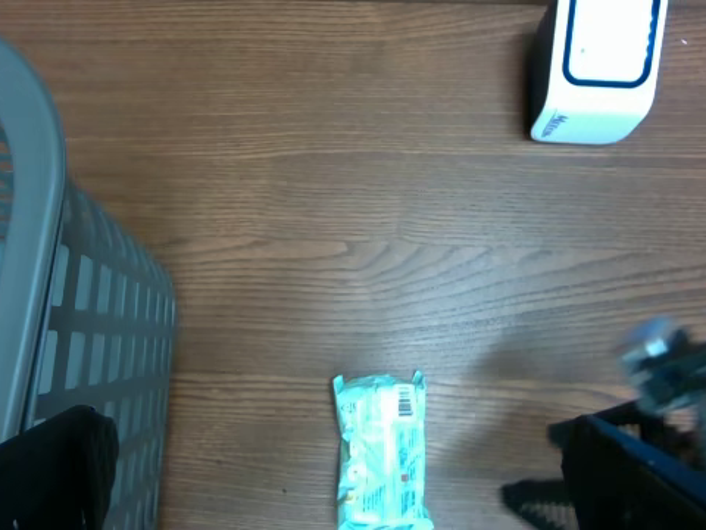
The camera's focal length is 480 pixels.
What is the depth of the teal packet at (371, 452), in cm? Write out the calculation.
Actual span ≈ 6.8 cm
Edge pixels: (340, 454), (424, 450)
Span in the image = √((424 − 340)² + (454 − 450)²) = 84 px
Distance from the camera = focal length × actual span ÷ span in the image = 480 × 6.8 ÷ 84 = 38.9 cm
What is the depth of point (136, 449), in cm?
31.5
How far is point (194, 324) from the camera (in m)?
0.428
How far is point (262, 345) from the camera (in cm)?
42.4
